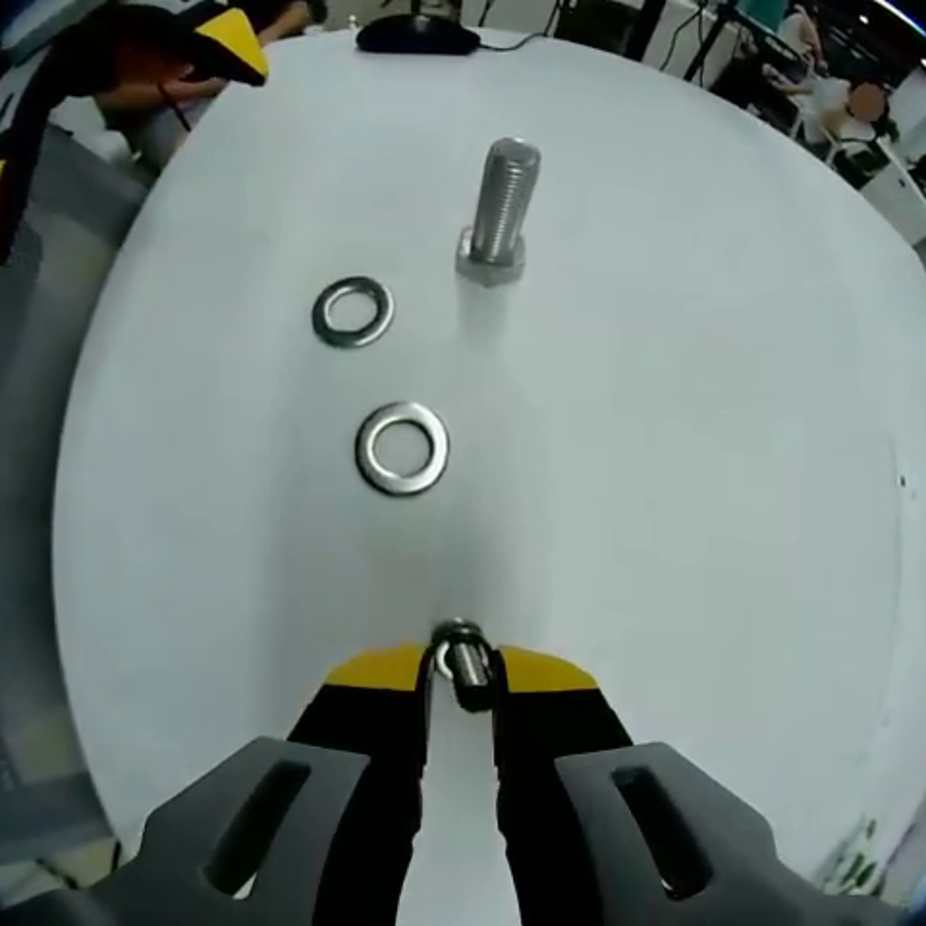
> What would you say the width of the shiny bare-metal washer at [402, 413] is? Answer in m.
0.035 metres
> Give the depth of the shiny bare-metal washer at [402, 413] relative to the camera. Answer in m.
0.156 metres
